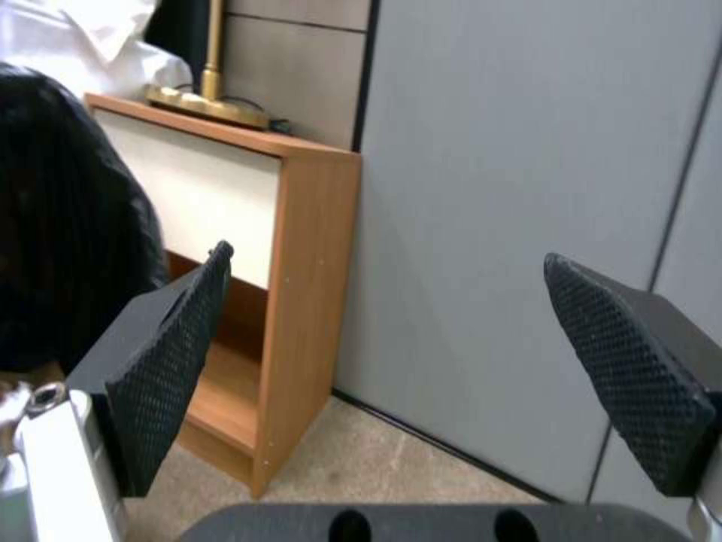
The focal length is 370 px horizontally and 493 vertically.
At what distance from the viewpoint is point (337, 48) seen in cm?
75.1

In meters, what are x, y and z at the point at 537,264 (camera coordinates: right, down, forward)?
(0.319, -0.008, 0.670)

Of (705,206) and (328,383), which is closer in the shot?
(705,206)

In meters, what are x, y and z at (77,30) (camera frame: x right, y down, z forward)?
(-0.470, -0.295, 0.591)

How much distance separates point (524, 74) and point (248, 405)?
66.5cm

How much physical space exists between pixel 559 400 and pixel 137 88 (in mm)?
905

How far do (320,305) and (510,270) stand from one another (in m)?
0.361

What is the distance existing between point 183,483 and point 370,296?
431mm

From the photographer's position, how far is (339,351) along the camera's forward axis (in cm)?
85.0

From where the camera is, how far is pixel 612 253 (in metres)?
0.618

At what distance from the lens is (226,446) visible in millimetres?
619

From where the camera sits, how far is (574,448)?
0.682 metres

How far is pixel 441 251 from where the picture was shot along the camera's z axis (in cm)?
72.9

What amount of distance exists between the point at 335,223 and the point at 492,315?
33.1 centimetres

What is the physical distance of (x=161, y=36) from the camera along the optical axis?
842 mm

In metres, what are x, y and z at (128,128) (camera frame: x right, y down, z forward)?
(-0.361, -0.164, 0.556)

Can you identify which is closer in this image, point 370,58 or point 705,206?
point 705,206

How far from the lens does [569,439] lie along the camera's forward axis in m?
0.684

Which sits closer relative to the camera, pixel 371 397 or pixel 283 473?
pixel 283 473

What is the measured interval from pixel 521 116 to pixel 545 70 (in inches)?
2.55

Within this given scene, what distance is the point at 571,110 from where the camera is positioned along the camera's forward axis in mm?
612
